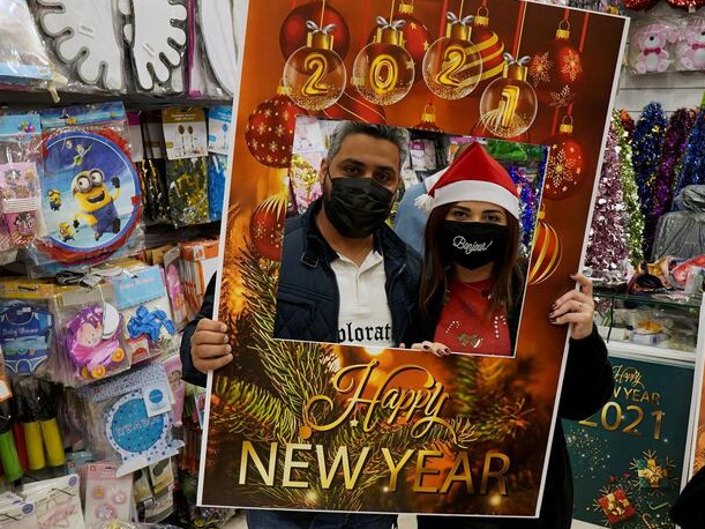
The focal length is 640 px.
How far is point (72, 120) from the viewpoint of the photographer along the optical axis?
174cm

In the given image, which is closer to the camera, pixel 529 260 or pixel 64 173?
pixel 529 260

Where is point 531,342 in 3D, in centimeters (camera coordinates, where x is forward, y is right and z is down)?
(98, 27, 12)

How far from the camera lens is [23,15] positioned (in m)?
1.51

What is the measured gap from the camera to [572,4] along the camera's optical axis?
3442 millimetres

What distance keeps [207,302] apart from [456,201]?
430 millimetres

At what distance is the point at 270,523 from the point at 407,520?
169 cm

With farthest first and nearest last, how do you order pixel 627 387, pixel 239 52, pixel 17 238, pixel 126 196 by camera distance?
pixel 627 387, pixel 126 196, pixel 17 238, pixel 239 52

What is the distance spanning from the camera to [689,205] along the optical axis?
3963 millimetres

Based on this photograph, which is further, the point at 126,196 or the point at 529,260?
the point at 126,196

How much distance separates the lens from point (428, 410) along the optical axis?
969 millimetres

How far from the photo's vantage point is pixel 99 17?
5.53 feet

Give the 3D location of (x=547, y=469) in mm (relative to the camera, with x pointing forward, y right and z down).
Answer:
(1094, 332, 348)

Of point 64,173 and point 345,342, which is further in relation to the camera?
point 64,173

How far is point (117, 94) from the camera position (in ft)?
5.98

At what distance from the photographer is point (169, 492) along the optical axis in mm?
2238

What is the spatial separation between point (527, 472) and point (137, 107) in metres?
1.75

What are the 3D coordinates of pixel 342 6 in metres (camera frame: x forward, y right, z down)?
(0.86, -0.01, -0.35)

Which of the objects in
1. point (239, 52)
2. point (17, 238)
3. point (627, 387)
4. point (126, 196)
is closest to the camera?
point (239, 52)

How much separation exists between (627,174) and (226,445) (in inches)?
125

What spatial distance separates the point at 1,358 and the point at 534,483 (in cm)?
134

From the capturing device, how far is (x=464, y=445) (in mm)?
985

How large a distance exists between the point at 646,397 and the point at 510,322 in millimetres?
1868
